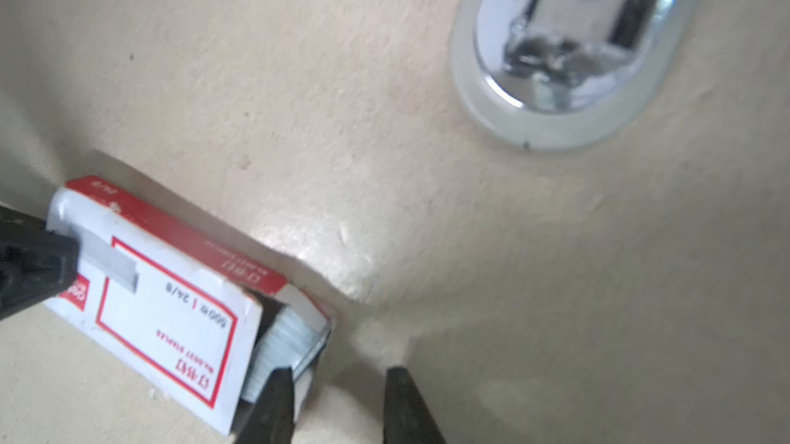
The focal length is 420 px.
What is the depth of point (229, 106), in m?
0.108
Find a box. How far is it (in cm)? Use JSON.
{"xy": [204, 318], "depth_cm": 10.4}
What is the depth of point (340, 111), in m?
0.098
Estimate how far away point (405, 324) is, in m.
0.098
